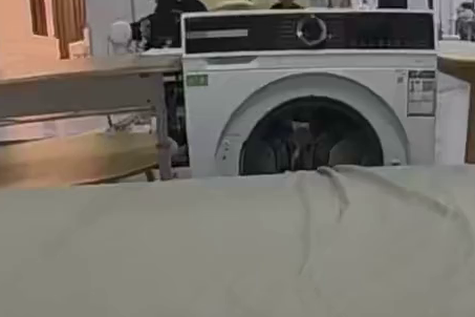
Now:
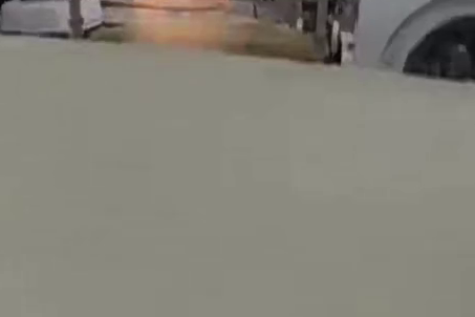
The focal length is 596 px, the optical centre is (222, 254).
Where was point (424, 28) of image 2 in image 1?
[252, 119]
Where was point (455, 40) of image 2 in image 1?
[292, 119]
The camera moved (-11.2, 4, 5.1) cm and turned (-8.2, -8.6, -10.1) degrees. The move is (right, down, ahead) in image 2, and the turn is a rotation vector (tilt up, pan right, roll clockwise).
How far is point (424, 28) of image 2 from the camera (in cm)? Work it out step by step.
In image 1: (252, 119)
Lens distortion: too large to triangulate
Estimated depth ≈ 122.5 cm
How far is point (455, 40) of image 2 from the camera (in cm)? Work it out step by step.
In image 1: (292, 119)
Lens distortion: too large to triangulate
Estimated depth ≈ 123.1 cm
